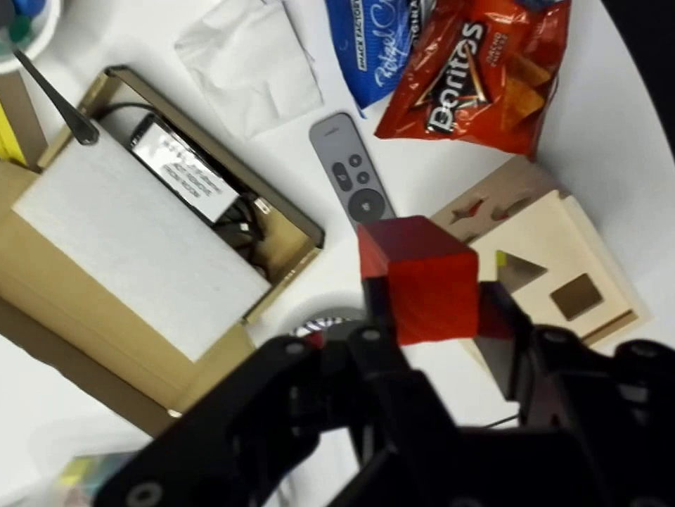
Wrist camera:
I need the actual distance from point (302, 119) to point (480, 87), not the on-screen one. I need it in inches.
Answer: 7 in
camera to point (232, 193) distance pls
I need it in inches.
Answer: 20 in
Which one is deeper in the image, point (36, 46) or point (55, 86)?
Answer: point (55, 86)
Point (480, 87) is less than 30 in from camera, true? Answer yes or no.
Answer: yes
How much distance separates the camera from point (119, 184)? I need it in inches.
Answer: 20 in
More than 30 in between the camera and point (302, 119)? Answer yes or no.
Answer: no
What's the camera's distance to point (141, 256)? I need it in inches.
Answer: 20 in
